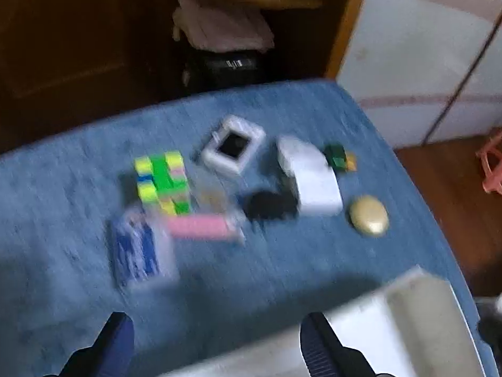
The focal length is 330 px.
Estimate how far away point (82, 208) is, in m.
0.387
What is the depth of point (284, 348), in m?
0.323
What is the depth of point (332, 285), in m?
0.355
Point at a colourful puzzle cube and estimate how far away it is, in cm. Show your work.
Pixel: (161, 175)
Opposite edges: (137, 187), (187, 181)
Size in pixels = √((187 − 137)² + (187 − 181)²) = 50 px
Physical size ≈ 5.5 cm
Depth = focal length × physical size ÷ size in pixels = 330 × 5.5 ÷ 50 = 36.3 cm
